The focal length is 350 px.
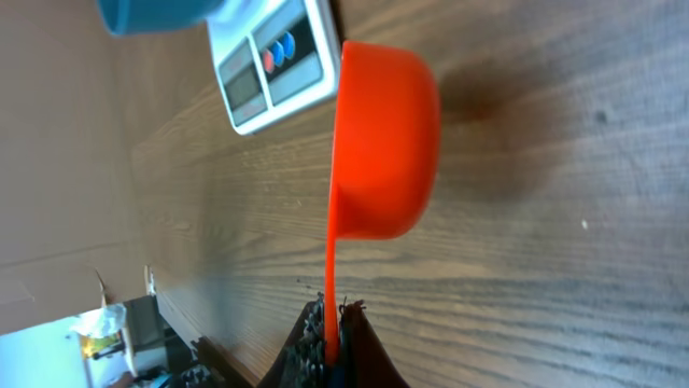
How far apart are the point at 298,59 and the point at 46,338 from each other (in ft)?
14.272

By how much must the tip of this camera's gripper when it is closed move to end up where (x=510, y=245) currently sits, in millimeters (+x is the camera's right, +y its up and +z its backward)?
(73, 12, -56)

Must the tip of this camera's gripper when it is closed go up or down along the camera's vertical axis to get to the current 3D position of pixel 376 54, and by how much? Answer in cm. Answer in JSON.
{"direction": "up", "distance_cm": 7.7}

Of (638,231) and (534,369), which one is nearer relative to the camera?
(638,231)

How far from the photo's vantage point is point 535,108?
134 mm

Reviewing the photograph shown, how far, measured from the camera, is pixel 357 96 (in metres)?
0.098

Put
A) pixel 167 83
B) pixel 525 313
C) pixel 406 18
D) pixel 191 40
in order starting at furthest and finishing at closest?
pixel 167 83
pixel 191 40
pixel 406 18
pixel 525 313

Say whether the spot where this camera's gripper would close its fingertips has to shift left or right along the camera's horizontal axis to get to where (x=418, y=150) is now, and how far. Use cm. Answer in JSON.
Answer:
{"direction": "right", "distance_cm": 2.2}

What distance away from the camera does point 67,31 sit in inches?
32.15

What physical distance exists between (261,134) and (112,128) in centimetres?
76.9

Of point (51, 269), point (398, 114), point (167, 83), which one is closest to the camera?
point (398, 114)

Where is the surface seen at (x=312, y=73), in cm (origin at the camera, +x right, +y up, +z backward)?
(-1.8, 7.3, -21.4)

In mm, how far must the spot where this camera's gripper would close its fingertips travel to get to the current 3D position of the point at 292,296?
232

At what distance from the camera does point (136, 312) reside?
320.9 cm

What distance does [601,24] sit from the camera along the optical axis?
11.5 cm

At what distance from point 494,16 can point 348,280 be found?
7.04 inches

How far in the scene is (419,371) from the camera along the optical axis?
8.08 inches

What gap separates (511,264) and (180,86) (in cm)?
46.8

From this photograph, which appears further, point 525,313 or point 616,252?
point 525,313

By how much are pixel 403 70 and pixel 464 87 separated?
6.3 centimetres

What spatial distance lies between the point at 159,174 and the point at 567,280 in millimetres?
673

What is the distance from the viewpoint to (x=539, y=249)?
0.141 m

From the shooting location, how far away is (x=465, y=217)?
0.166 metres

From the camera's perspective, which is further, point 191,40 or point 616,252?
point 191,40

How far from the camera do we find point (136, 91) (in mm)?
702

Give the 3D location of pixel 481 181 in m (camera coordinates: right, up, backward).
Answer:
(0.063, 0.005, -0.157)

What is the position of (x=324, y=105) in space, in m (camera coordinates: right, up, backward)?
(-0.012, 0.059, -0.235)
